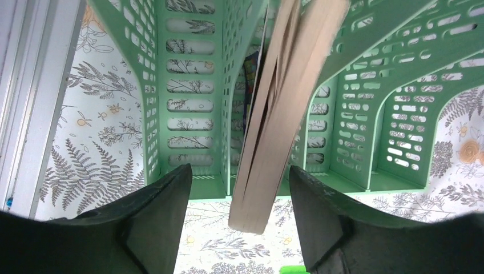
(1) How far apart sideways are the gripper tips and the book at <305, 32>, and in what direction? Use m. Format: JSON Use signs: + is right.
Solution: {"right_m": 0.029}
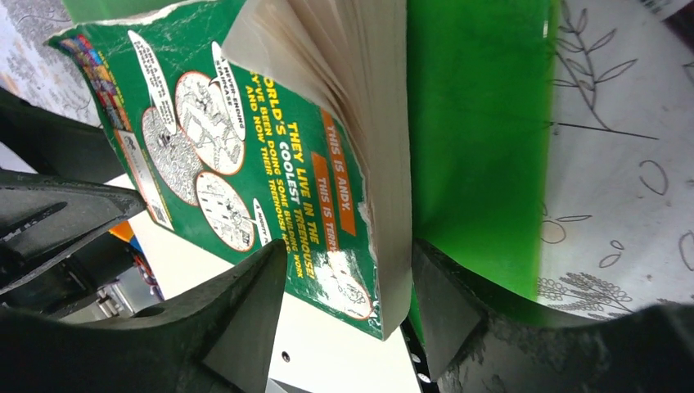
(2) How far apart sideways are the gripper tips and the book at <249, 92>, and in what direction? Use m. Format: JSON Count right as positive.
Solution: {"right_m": -0.034}
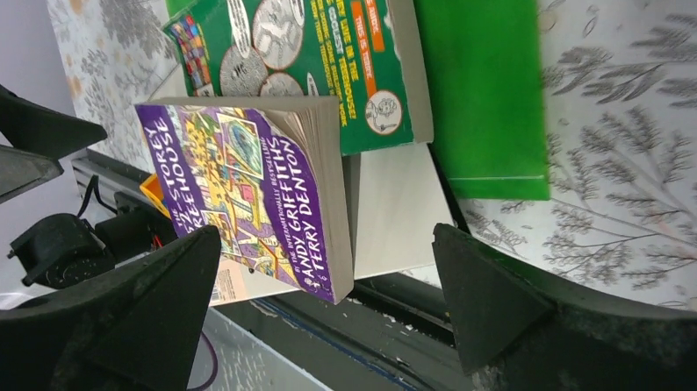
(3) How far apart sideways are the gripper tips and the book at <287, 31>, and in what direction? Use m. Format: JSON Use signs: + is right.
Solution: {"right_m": -0.025}
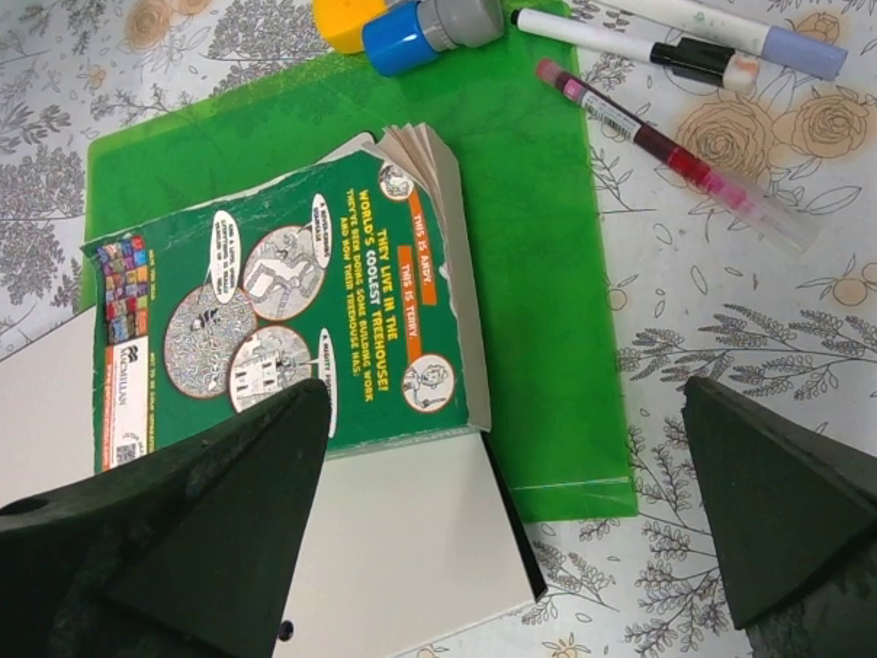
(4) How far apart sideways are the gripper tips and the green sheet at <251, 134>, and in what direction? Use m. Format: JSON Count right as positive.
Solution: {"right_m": -0.145}
